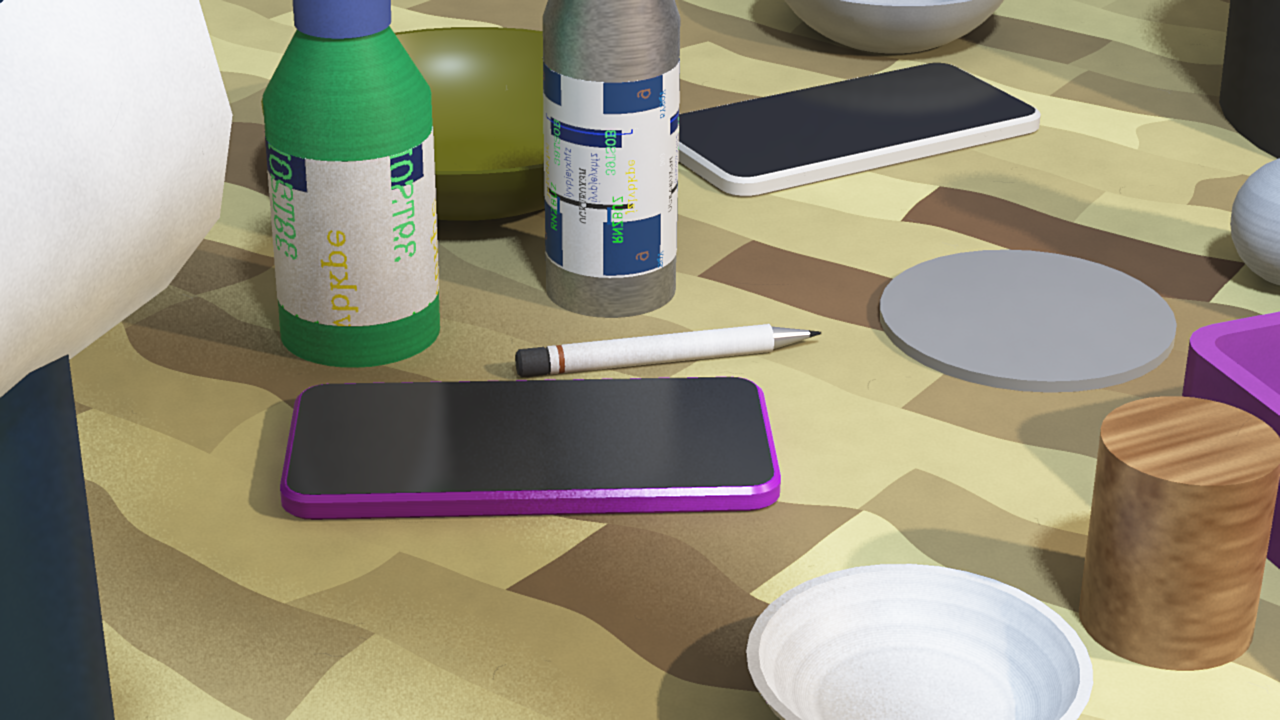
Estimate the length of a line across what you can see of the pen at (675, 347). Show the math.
True size ≈ 10.2 cm
Edges: (515, 363), (821, 333)
Apparent size = √((821 - 515)² + (363 - 333)²) = 307 px
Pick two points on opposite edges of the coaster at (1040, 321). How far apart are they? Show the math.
True size ≈ 9.6 cm
Edges: (880, 307), (1174, 334)
Apparent size = √((1174 - 880)² + (334 - 307)²) = 295 px
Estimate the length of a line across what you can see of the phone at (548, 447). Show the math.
True size ≈ 14.3 cm
Edges: (286, 452), (773, 443)
Apparent size = √((773 - 286)² + (452 - 443)²) = 487 px
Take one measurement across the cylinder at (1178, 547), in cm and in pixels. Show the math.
True size ≈ 7.1 cm
Edges: (1164, 669), (1196, 398)
Apparent size = √((1196 - 1164)² + (669 - 398)²) = 273 px
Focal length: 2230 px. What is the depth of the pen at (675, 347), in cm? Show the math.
Depth = focal length · true size / apparent size = 2230 · 10.2 / 307 = 74.1 cm
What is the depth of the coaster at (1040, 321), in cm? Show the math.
Depth = focal length · true size / apparent size = 2230 · 9.6 / 295 = 72.6 cm
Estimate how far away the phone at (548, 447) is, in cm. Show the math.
Depth = focal length · true size / apparent size = 2230 · 14.3 / 487 = 65.5 cm
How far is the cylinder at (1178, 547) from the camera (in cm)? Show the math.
Depth = focal length · true size / apparent size = 2230 · 7.1 / 273 = 58.0 cm
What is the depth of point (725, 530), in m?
0.630
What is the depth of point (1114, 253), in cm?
79.5
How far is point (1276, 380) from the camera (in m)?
0.660
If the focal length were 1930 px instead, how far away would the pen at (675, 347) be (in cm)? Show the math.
Depth = focal length · true size / apparent size = 1930 · 10.2 / 307 = 64.1 cm
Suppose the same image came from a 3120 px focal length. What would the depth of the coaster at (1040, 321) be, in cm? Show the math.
Depth = focal length · true size / apparent size = 3120 · 9.6 / 295 = 101.5 cm
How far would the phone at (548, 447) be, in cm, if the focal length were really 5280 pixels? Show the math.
Depth = focal length · true size / apparent size = 5280 · 14.3 / 487 = 155.0 cm
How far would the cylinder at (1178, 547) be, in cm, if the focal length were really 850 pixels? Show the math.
Depth = focal length · true size / apparent size = 850 · 7.1 / 273 = 22.1 cm
